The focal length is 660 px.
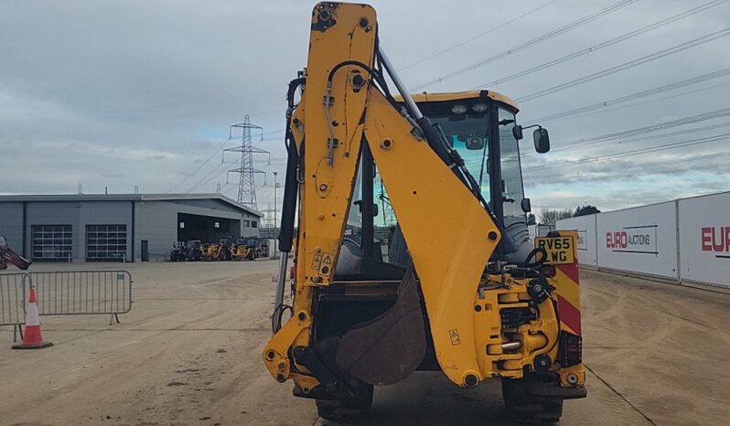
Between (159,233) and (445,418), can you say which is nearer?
(445,418)

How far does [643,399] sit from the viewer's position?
23.2ft

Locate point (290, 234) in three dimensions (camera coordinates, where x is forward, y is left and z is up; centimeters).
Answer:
(533, 60, -17)

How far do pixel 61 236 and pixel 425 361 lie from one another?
51.4 metres

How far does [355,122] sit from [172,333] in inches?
323

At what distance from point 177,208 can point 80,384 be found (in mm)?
48895

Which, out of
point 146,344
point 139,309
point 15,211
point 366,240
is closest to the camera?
point 366,240

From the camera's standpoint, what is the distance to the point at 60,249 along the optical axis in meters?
50.7

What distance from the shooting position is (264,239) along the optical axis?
64.2 metres

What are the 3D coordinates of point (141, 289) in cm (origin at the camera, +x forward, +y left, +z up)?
(2236, 759, -259)

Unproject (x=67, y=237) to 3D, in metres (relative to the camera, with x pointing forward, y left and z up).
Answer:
(50.81, 22.96, -1.87)

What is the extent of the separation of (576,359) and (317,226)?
7.48 ft

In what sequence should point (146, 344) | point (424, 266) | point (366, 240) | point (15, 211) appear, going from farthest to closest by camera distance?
point (15, 211), point (146, 344), point (366, 240), point (424, 266)

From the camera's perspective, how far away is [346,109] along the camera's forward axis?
5008mm

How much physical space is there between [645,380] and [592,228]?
25.4m

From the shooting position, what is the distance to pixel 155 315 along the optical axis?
576 inches

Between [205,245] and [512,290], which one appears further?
[205,245]

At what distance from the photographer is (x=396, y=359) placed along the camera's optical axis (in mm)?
4777

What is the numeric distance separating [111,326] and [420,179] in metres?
9.82

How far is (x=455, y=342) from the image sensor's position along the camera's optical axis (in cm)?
461

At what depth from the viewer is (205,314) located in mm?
14844

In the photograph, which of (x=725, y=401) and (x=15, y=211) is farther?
(x=15, y=211)

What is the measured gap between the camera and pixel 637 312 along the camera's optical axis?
583 inches
